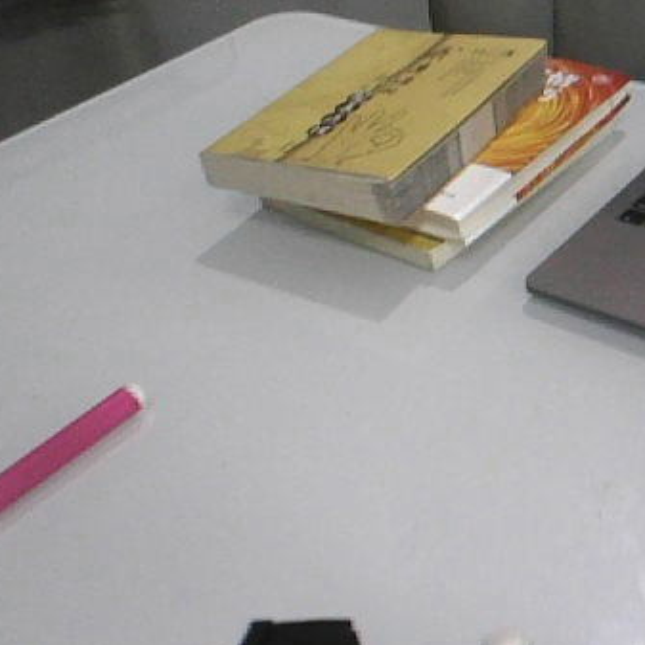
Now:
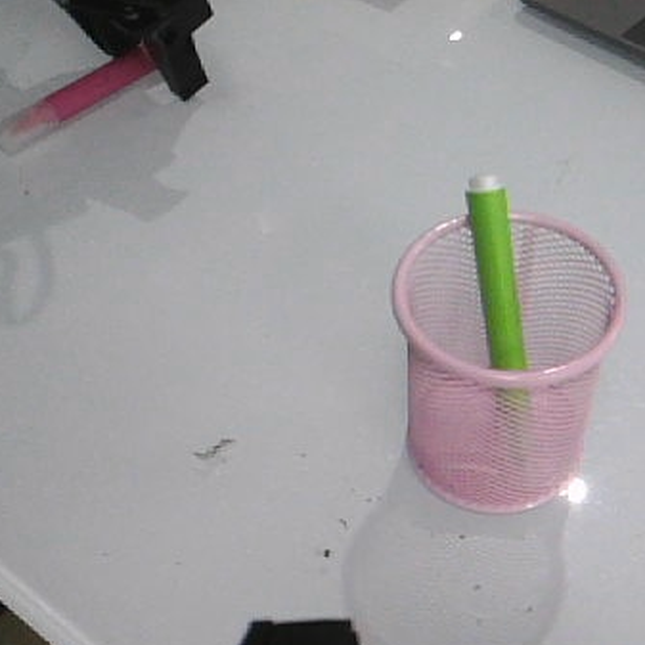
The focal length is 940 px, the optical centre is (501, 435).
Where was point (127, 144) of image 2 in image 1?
[72, 535]
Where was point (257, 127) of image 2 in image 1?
[229, 489]
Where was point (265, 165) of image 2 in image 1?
[237, 541]
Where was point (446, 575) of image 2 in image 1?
out of view
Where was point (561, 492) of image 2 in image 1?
out of view
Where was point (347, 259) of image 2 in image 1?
out of view
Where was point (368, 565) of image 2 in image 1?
out of view
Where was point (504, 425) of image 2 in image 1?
out of view
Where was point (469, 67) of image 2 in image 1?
[477, 378]
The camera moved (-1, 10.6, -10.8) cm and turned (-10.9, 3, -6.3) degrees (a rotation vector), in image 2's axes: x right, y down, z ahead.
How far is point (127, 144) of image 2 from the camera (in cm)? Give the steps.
Same point in image 1: (72, 535)
Lens distortion: small
Without the rotation = (72, 535) rotated by (10.9, -3, 6.3) degrees = (11, 304)
Shift in y = 304 − 144 = 160 px
Pixels from centre = 304 − 435 = -131 px
Depth = (focal length × move down − pixels from centre × move ahead) ÷ shift = (940 × 10.6 − (-131) × (-10.8)) ÷ 160 = (9964 − 1414.8) ÷ 160 = 8549.2 ÷ 160 = 53.4 cm
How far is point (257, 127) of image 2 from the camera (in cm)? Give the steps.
Same point in image 1: (229, 489)
Lens distortion: small
Without the rotation = (229, 489) rotated by (10.9, -3, 6.3) degrees = (177, 275)
Shift in y = 275 − 127 = 148 px
Pixels from centre = 275 − 435 = -160 px
Depth = (focal length × move down − pixels from centre × move ahead) ÷ shift = (940 × 10.6 − (-160) × (-10.8)) ÷ 148 = (9964 − 1728) ÷ 148 = 8236 ÷ 148 = 55.6 cm
